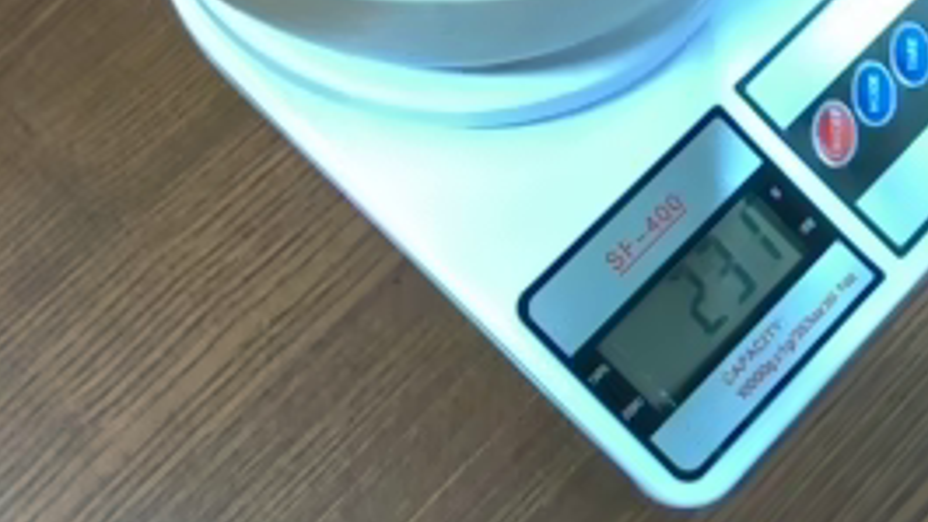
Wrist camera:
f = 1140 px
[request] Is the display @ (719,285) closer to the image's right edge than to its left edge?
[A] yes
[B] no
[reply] A
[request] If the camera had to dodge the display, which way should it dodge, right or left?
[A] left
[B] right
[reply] A
